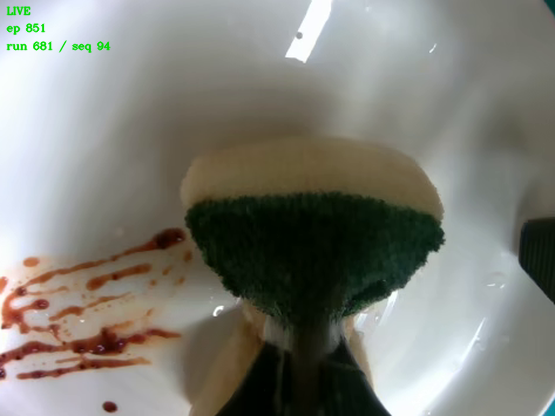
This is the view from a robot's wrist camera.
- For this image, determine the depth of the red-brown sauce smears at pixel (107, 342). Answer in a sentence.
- Measured from the camera, the red-brown sauce smears at pixel (107, 342) are 114 mm away.
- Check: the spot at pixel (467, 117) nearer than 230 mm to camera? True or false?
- true
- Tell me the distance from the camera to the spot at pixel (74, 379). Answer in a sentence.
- The spot at pixel (74, 379) appears at a camera distance of 117 mm.
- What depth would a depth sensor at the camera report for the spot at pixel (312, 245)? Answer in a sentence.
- The image puts the spot at pixel (312, 245) at a depth of 71 mm.
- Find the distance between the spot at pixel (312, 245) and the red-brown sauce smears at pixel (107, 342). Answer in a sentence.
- A straight line from the spot at pixel (312, 245) to the red-brown sauce smears at pixel (107, 342) would be 78 mm long.
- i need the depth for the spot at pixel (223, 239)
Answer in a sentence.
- From the look of it, the spot at pixel (223, 239) is 77 mm from the camera.
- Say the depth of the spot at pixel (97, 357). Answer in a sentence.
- The estimated depth of the spot at pixel (97, 357) from the camera is 116 mm.
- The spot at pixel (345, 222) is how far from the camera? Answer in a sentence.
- Along the camera's viewing axis, the spot at pixel (345, 222) is 70 mm out.
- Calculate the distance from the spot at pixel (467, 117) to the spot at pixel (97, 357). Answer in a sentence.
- The spot at pixel (467, 117) and the spot at pixel (97, 357) sit about 123 mm from each other.
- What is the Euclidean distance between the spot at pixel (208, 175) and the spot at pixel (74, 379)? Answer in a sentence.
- Measured point to point, the spot at pixel (208, 175) and the spot at pixel (74, 379) are 78 mm apart.
